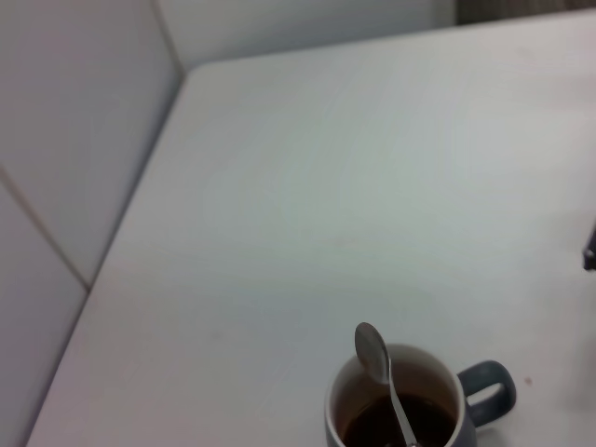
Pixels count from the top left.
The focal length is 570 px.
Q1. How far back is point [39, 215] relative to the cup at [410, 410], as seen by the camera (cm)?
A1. by 10.3cm

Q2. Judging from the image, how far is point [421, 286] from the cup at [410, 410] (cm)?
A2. roughly 12.1cm

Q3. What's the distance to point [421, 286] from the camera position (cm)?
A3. It's 48.1cm away.

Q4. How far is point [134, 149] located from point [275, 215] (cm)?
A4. That's roughly 20.6cm.

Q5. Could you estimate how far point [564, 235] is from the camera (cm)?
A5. Somewhere near 48.6cm.

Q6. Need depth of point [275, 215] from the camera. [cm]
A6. Close to 57.9cm.

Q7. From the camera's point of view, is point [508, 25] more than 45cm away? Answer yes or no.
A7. Yes.

